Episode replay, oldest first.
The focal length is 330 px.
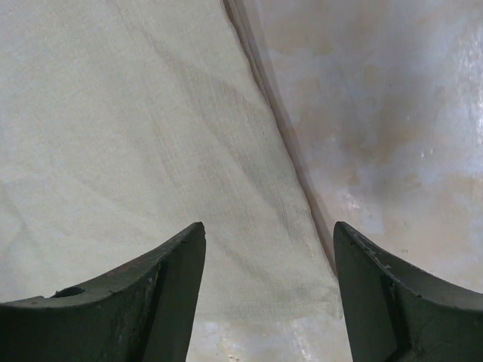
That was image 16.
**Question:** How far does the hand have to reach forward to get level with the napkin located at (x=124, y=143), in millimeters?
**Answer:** 71 millimetres

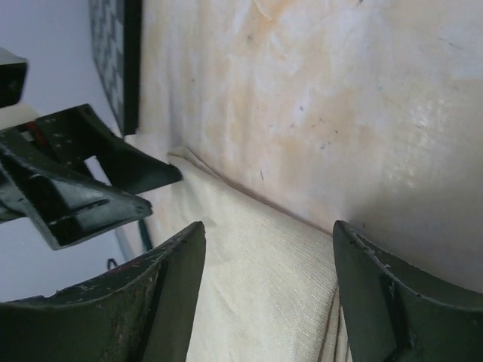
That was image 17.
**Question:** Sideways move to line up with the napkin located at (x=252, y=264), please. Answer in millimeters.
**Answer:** 14 millimetres left

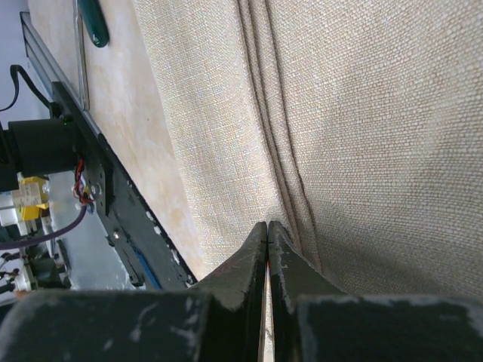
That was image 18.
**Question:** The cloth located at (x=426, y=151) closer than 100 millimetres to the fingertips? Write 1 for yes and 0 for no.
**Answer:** 1

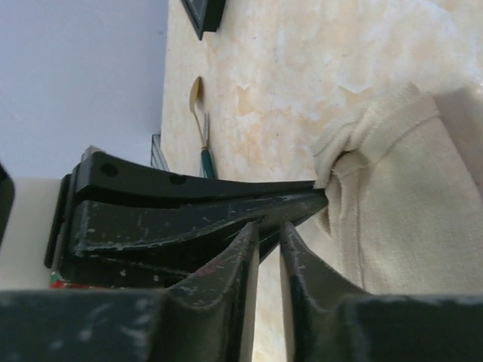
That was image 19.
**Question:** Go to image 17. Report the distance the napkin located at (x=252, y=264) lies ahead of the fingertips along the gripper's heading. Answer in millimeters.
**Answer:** 22 millimetres

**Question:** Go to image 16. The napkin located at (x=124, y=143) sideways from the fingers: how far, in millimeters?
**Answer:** 93 millimetres left

